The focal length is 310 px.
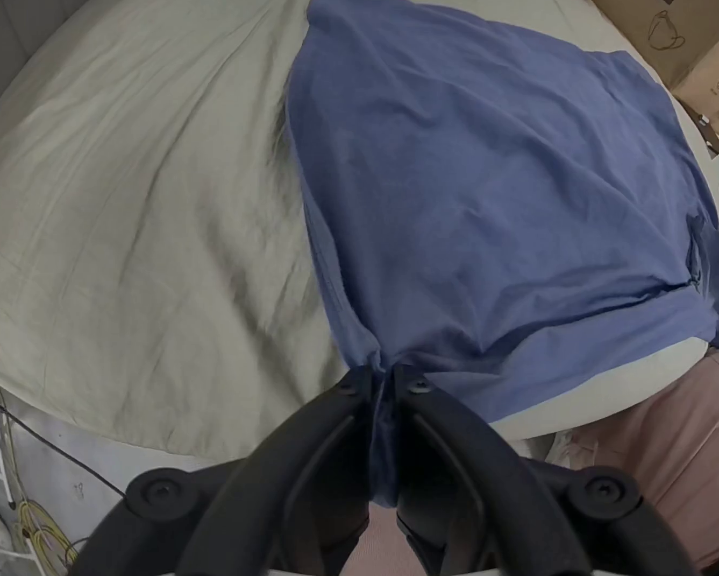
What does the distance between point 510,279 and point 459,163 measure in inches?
3.91

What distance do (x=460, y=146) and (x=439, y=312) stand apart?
0.449 ft

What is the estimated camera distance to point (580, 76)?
27.3cm

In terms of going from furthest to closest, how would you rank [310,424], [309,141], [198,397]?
[309,141], [198,397], [310,424]

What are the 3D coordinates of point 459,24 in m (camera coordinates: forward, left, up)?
(0.270, -0.122, 0.326)

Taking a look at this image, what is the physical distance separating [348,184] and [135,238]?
165 millimetres

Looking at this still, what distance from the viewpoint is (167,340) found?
0.186 m

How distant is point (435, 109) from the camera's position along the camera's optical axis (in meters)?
0.221

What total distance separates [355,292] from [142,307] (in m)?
0.152

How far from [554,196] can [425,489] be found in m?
0.249

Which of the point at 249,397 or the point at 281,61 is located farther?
the point at 281,61

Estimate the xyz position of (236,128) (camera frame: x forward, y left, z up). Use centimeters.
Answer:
(21.0, 10.1, 12.3)

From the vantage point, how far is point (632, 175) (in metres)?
0.240

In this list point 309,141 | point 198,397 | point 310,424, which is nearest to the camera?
point 310,424

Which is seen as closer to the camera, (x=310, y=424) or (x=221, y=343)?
(x=310, y=424)

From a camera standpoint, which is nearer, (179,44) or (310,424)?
(310,424)

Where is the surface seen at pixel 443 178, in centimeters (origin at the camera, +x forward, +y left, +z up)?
(21.6, -6.4, 8.3)

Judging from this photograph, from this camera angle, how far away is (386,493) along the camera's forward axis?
96mm

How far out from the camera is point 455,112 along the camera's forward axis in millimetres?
222

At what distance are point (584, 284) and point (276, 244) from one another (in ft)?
0.807

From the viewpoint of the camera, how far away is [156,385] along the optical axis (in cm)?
18.1

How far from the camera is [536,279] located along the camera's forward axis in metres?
0.209

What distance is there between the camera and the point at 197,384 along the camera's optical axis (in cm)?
18.5
